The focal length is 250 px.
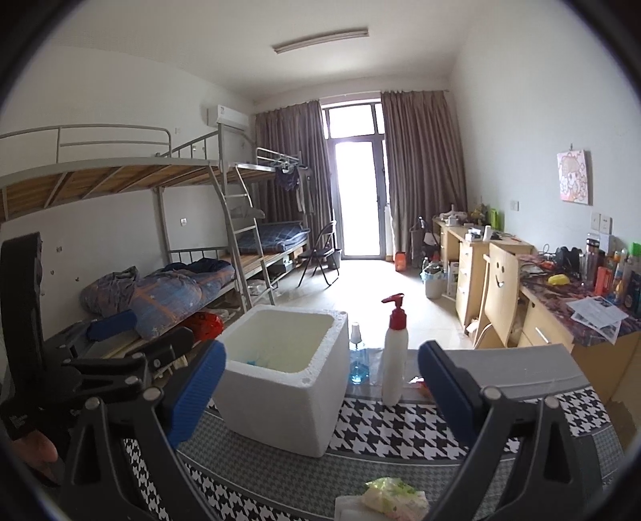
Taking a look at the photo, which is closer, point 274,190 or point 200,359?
point 200,359

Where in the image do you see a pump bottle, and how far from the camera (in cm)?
(395,353), 30.3 cm

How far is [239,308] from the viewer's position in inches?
80.96

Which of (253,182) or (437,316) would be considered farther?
(253,182)

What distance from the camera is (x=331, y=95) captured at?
2.808 meters

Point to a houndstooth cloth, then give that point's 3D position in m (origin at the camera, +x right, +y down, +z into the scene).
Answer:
(400, 425), at (0.113, 0.214, 0.285)

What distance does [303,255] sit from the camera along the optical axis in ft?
9.744

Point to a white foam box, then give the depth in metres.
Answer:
(289,400), 0.214 metres

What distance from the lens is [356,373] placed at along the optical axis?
38.9cm

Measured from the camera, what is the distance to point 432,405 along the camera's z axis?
1.006ft

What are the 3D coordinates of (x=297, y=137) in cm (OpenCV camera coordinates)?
(-33.1, -193.8, 309.9)

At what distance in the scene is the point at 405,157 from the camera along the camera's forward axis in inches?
111.21

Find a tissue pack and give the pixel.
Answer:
[395, 495]

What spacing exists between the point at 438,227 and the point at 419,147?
3.649 ft

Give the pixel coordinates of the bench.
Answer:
[521,365]

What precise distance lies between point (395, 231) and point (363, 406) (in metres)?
3.041

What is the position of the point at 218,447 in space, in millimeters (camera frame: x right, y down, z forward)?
(-143, 244, 259)

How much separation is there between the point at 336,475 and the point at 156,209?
243.7 centimetres

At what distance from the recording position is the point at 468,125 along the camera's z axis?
2.081m

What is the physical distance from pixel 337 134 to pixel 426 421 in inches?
141.53

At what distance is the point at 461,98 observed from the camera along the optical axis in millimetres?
2027

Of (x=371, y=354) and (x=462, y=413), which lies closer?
(x=462, y=413)

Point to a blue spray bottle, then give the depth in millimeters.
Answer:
[358, 360], 380 millimeters
